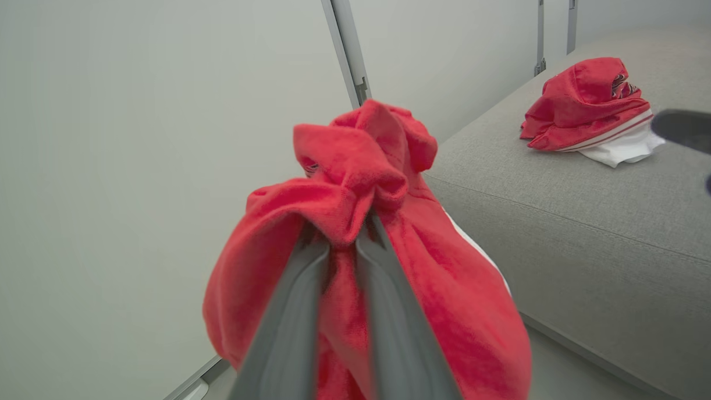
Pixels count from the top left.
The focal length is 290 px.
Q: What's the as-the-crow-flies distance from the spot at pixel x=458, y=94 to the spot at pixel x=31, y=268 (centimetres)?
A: 121.3 centimetres
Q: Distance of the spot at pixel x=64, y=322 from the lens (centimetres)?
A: 48.4 centimetres
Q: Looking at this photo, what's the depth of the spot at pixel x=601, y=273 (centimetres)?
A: 37.0 centimetres
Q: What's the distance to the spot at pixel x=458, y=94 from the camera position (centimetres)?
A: 104.5 centimetres
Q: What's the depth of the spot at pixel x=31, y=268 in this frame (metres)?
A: 0.435 metres
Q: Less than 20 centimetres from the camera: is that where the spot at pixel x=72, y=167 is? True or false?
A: false
